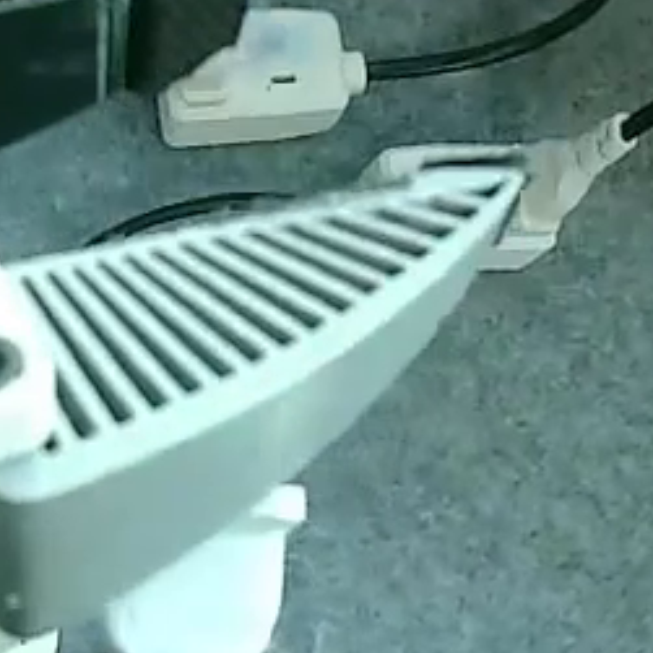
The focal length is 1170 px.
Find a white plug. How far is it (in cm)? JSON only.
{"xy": [290, 79], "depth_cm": 30.7}
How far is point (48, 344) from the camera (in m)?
0.095
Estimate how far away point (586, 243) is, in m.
0.338
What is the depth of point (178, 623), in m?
0.126
